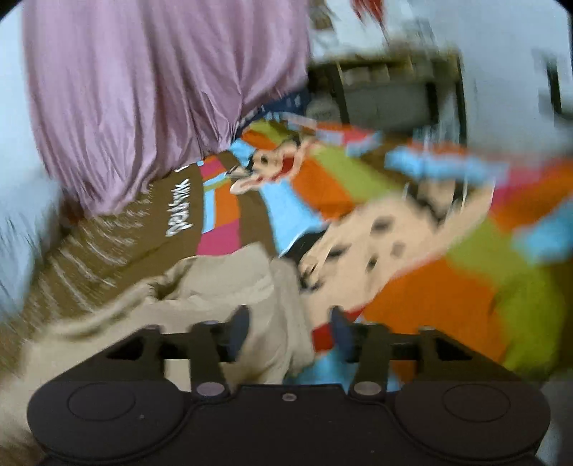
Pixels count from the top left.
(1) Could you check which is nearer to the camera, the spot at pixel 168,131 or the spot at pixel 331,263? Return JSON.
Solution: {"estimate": "spot at pixel 331,263"}
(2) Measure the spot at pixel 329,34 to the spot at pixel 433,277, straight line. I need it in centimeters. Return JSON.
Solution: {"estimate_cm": 177.6}
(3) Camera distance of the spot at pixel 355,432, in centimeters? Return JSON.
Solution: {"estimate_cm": 4.2}
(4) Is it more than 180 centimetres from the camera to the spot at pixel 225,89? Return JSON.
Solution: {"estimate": false}
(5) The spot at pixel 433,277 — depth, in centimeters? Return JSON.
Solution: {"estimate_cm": 19.3}
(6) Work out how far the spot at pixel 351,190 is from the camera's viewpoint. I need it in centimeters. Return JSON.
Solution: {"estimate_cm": 47.0}
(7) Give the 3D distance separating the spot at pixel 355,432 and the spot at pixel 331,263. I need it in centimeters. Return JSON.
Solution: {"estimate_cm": 28.6}
